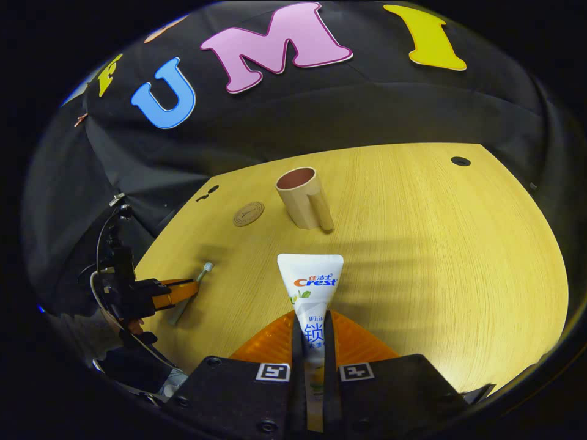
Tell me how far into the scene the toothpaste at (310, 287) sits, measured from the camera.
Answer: 13.4 centimeters.
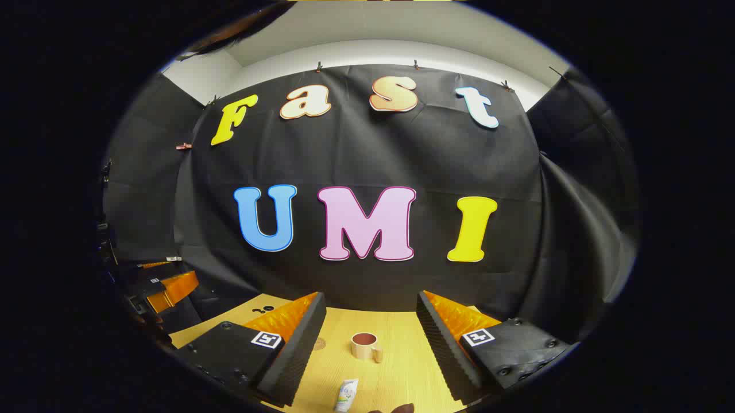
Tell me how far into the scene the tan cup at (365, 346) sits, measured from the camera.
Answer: 37.9 centimeters.
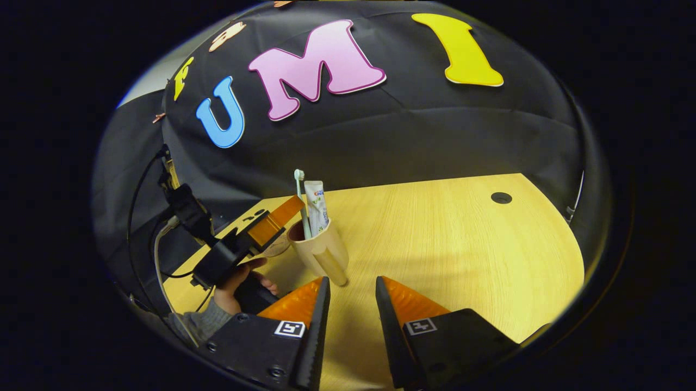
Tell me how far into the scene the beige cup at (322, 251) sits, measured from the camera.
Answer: 19.9 centimeters.
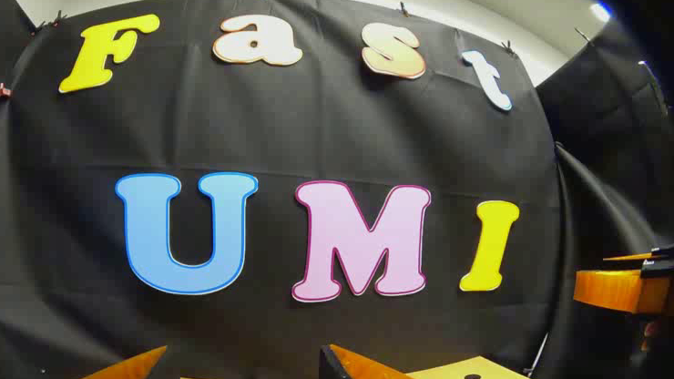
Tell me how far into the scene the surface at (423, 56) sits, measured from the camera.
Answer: 85.5 centimeters.
